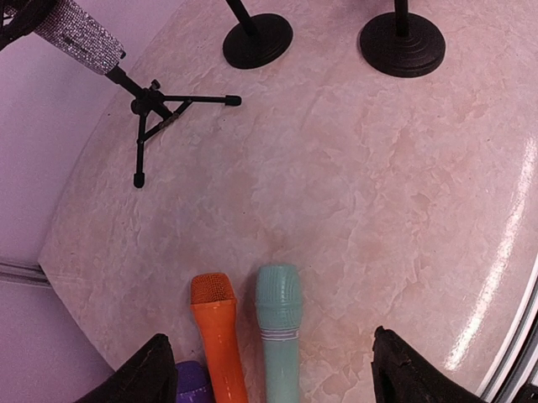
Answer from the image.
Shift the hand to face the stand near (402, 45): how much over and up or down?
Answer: 162 mm right and 125 mm up
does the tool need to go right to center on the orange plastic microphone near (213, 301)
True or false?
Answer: false
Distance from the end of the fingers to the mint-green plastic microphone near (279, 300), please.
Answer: 164 mm
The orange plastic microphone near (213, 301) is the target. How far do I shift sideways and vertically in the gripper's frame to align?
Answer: 54 mm left and 119 mm down
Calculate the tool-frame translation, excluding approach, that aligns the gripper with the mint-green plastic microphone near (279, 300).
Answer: 8 mm right and 102 mm down
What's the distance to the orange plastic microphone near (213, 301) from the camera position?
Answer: 272 mm
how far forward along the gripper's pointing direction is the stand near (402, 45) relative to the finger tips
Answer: 294 mm
